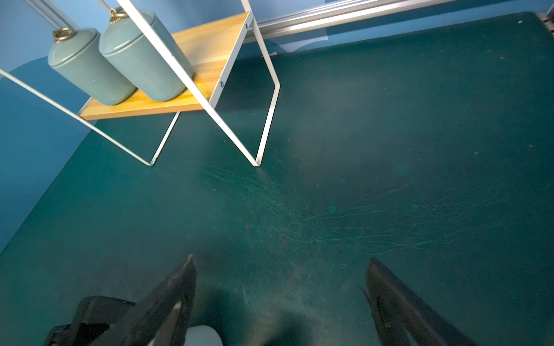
Do I correct left or right to get aligned with the grey-blue tea canister located at 76,59?
A) right
B) left
B) left

For the gripper to line up with the grey-blue tea canister located at 76,59, what vertical move in the gripper's own frame is needed?
A) 9.0cm up
B) 9.0cm down
A) 9.0cm up

From the fingertips, how far forward (along the gripper axis) is the grey-blue tea canister located at 76,59?
A) 10.8cm
B) 2.4cm
C) 5.1cm
D) 23.0cm
D) 23.0cm

